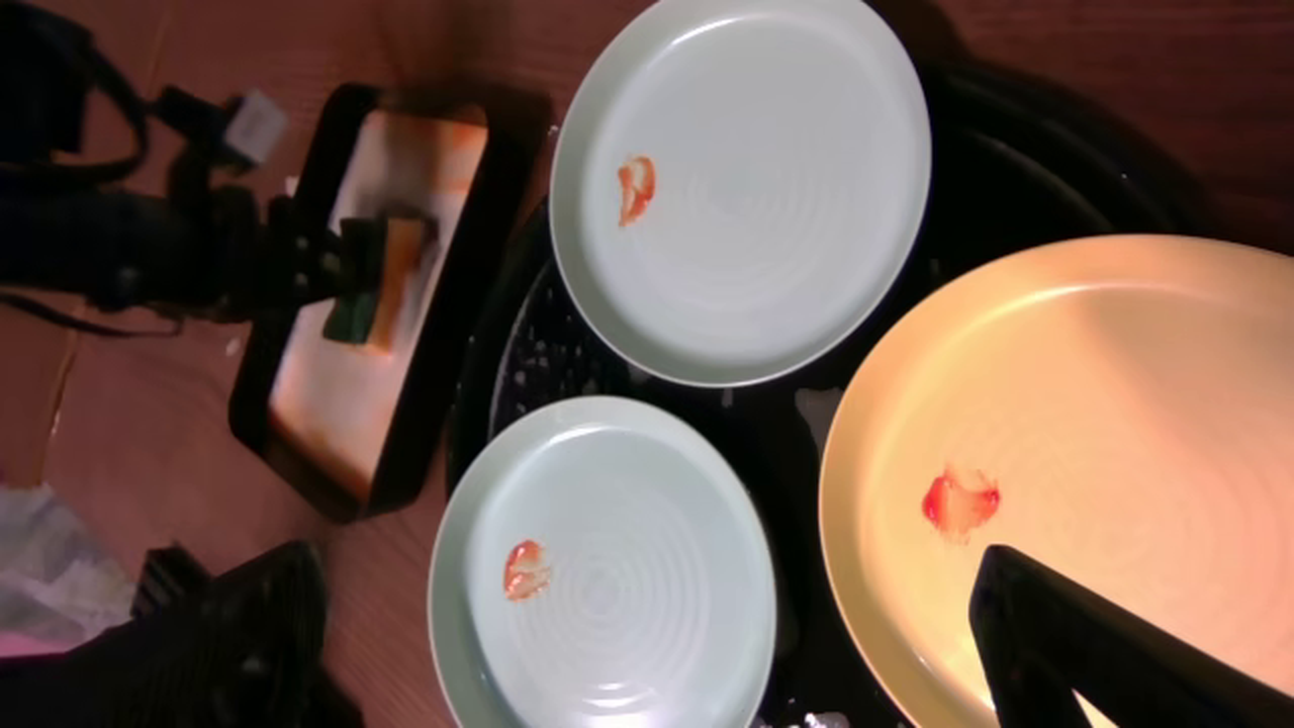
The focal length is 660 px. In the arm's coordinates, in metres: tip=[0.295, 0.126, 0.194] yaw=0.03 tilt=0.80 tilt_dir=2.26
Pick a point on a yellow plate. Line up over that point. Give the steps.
Yellow plate: at (1092, 405)
Going straight down, the gripper lands at: (907, 524)
Gap right in the image ≈ 0.064 m
Gap up in the image ≈ 0.042 m
Image right, in the arm's axes = (cos(yaw), sin(yaw)) = (cos(0.03), sin(0.03)) = (1.000, 0.030)
Image up, in the arm's axes = (-sin(yaw), cos(yaw)) = (-0.030, 1.000)
Move = gap right · image right + gap up · image up = 0.064 · (1.000, 0.030) + 0.042 · (-0.030, 1.000) = (0.063, 0.044) m
Goal = tip + move = (0.295, 0.126) + (0.063, 0.044) = (0.358, 0.170) m
Length of the move = √(0.063² + 0.044²) = 0.077 m
Already lined up (within 0.02 m)? 0.077 ≥ 0.02, so no
